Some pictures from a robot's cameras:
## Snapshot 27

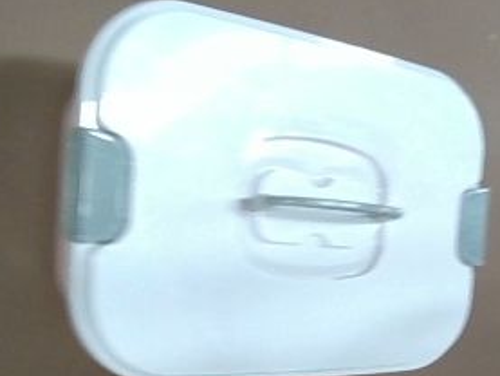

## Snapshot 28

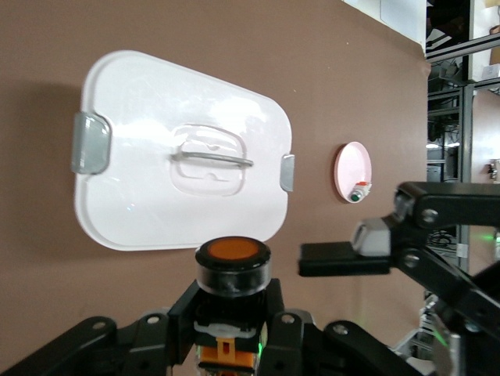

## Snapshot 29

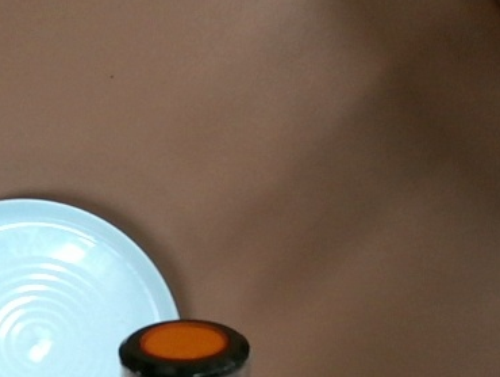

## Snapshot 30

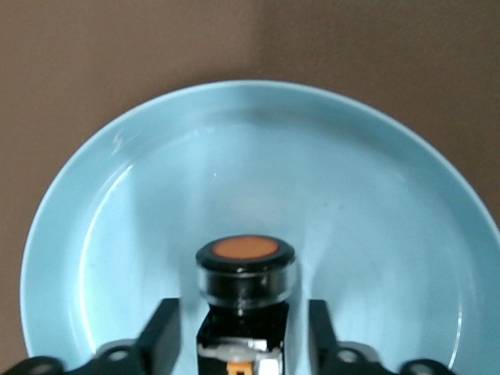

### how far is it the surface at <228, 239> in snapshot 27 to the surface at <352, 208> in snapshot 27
~9.1 cm

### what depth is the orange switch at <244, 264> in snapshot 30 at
The camera is 13.0 cm from the orange switch at <244, 264> in snapshot 30.

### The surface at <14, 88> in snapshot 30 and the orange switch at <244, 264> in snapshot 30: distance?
Just about 11.9 cm.

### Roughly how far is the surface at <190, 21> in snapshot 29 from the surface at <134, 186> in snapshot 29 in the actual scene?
It's about 10.7 cm.

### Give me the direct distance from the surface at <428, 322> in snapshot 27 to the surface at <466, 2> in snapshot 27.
Estimated: 39.5 cm.

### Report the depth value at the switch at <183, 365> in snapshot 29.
11.4 cm.

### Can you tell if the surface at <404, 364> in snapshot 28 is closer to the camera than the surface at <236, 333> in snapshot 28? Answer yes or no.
Yes.

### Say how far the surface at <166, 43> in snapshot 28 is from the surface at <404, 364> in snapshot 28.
They're about 57.6 cm apart.

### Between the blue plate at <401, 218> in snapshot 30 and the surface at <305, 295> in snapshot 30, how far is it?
Roughly 4.7 cm in a straight line.

